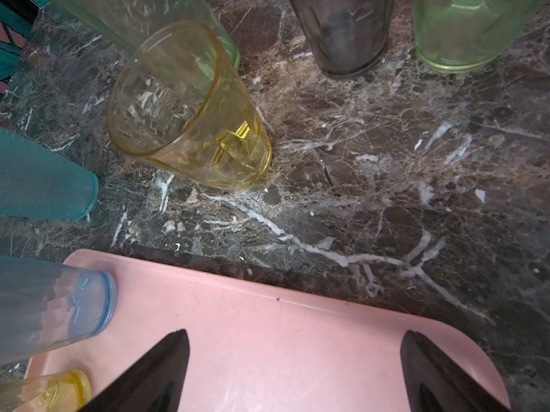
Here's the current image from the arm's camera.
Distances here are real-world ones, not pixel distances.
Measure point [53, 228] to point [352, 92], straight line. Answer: 38.3 cm
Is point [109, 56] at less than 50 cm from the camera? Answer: yes
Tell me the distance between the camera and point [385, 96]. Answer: 17.9 cm
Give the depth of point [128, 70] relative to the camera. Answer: 15.9 cm
